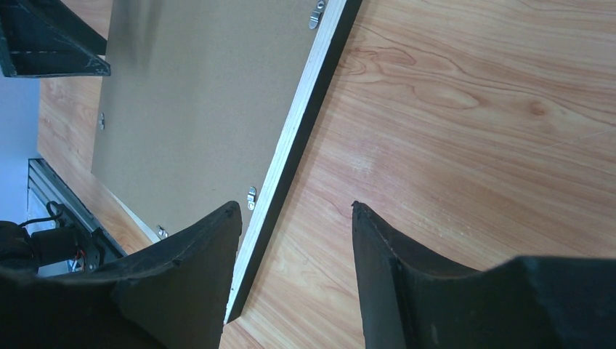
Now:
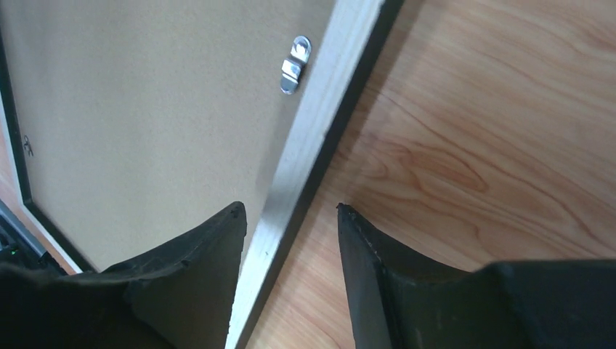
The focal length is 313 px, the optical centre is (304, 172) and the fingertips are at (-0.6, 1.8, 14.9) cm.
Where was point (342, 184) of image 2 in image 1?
[341, 83]
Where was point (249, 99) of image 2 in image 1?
[289, 39]
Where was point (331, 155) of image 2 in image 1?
[335, 67]
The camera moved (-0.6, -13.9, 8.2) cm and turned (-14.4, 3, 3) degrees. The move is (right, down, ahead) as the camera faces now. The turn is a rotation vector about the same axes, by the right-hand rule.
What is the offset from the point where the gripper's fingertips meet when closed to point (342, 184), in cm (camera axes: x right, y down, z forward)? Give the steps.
Same point in image 1: (341, 83)
Lens distortion: small
With the camera's turn undone = (341, 83) rotated by (14.4, -3, -3) degrees = (320, -12)
Disparity in y = -12 − 184 = -196 px
Pixels from centre = -12 − 172 = -184 px
Depth = (focal length × move down − pixels from centre × move ahead) / disparity = (313 × (-13.9) − (-184) × 8.2) / (-196) = (-4350.7 − (-1508.8)) / (-196) = -2841.9 / (-196) = 14.5 cm
Right of the camera = (x − centre x) × depth / focal length = (342 − 304) × 14.5 / 313 = 1.8 cm
Down from the camera = (y − centre y) × depth / focal length = (184 − 172) × 14.5 / 313 = 0.6 cm
Offset = (right, down, depth) − fingertips = (1.8, 0.6, 14.5) − (-0.6, 1.8, 14.9) = (2.4, -1.2, -0.4) cm
Would closing now pinch that exact spot? maybe
